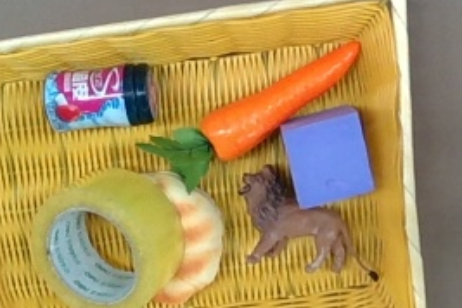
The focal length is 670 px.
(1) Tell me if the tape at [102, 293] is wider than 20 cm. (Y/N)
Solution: N
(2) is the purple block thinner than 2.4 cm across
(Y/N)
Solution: N
